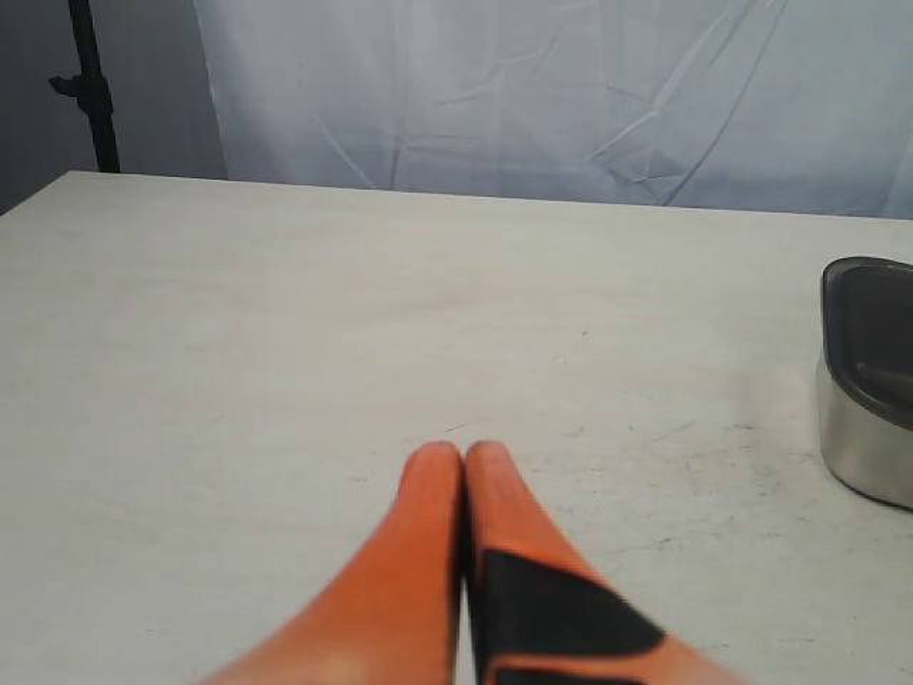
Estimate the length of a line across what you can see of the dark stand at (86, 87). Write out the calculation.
Actual size ≈ 4.9 cm
Endpoints: (60, 94), (108, 83)
Apparent size = √((108 − 60)² + (94 − 83)²) = 49 px
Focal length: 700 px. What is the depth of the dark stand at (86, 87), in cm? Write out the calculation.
Distance = focal length × actual size ÷ apparent size = 700 × 4.9 ÷ 49 = 70.0 cm
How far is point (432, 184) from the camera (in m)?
0.778
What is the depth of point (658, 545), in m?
0.344
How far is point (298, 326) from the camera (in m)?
0.492
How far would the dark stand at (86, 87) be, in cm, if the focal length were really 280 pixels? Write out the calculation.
Distance = focal length × actual size ÷ apparent size = 280 × 4.9 ÷ 49 = 28.0 cm
